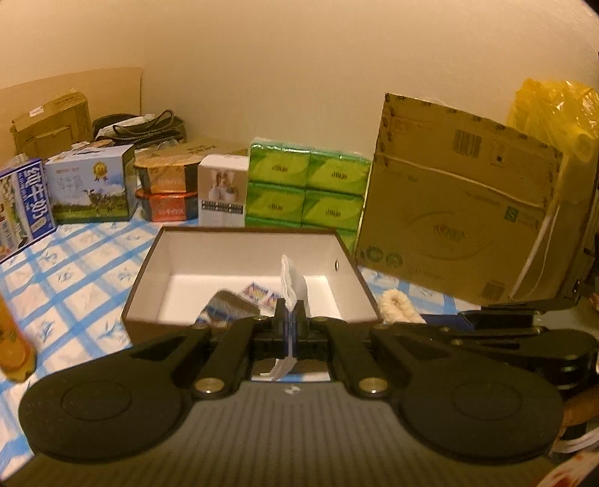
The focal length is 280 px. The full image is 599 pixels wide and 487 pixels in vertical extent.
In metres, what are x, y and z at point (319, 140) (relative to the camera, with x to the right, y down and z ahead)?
(0.118, -0.412, 1.143)

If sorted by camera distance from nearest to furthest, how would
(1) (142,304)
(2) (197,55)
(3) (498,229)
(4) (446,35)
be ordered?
(1) (142,304)
(3) (498,229)
(4) (446,35)
(2) (197,55)

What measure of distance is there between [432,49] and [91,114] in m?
1.723

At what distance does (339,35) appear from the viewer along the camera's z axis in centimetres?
89.2

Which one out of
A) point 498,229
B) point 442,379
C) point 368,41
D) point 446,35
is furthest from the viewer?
point 368,41

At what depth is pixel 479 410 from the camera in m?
0.042

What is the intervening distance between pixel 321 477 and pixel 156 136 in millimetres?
1446

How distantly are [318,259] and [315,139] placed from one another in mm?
740

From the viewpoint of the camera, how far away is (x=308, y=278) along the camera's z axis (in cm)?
59.1

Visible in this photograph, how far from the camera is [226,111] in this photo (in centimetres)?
126.3

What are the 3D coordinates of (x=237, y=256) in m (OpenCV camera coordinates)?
(-0.108, 0.037, 0.545)

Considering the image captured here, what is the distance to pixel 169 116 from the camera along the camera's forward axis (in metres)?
1.324

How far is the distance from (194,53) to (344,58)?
817mm

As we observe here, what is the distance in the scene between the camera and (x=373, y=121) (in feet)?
3.305

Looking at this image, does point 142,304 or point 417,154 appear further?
point 417,154

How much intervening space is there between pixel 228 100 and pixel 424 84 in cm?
90.1

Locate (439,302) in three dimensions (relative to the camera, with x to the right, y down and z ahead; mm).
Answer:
(329, 145, 551)

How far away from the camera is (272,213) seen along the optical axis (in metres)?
0.638

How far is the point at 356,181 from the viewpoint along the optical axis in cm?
59.0

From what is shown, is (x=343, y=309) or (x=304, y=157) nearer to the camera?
(x=343, y=309)

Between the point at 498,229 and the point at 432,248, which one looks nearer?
the point at 498,229

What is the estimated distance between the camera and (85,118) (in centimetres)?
101.5

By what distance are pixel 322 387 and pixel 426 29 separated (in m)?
1.152
